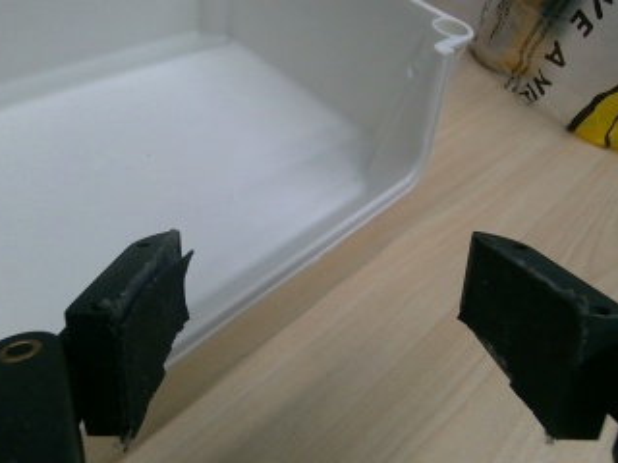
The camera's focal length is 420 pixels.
Is the surface at [114, 396] less than 41 millimeters out from the lens? (Y/N)
N

Depth reading at the tray wall @ [400, 136]?
~200 millimeters

What's nearer the camera in this picture, the surface at [613, 303] or the surface at [377, 323]?
The surface at [613, 303]

Can you tell if the surface at [356, 226] is closer to the camera than the surface at [296, 163]? (Y/N)
Y

